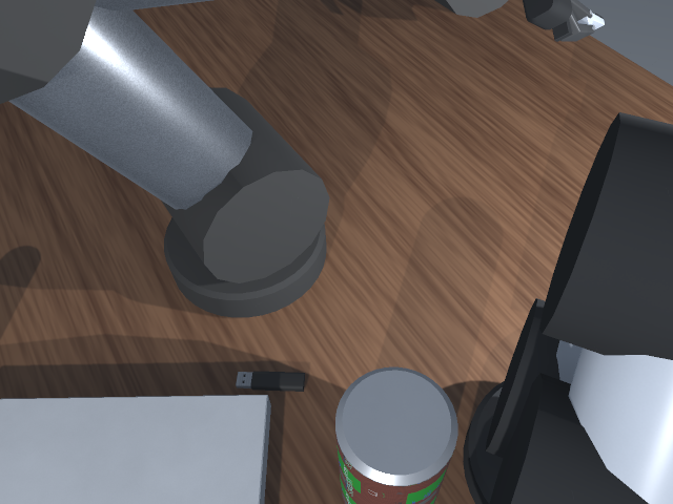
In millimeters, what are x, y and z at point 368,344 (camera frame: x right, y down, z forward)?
(26, 76, 476)

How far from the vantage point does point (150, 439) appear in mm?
412

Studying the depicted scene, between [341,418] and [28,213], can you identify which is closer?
[341,418]

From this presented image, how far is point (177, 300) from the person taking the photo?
1.671 feet

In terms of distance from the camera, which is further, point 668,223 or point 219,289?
point 219,289

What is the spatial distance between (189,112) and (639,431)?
0.945 ft

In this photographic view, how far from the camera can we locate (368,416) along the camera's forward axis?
31.3 centimetres

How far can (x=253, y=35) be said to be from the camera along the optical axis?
76.0cm

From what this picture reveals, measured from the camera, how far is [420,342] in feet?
1.561

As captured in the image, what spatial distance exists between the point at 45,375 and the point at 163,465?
143 millimetres

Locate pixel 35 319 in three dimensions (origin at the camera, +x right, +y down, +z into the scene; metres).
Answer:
(-0.260, 0.058, 0.502)

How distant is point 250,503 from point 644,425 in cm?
26.2

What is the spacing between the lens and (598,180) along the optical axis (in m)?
0.213

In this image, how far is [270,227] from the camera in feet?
1.424

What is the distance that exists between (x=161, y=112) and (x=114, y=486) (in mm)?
250

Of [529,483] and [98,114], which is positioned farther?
[98,114]

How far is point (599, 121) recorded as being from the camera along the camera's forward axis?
2.082 feet

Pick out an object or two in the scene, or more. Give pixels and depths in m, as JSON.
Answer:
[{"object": "USB stick", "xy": [271, 380], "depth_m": 0.451}, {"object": "can", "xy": [394, 438], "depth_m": 0.305}]
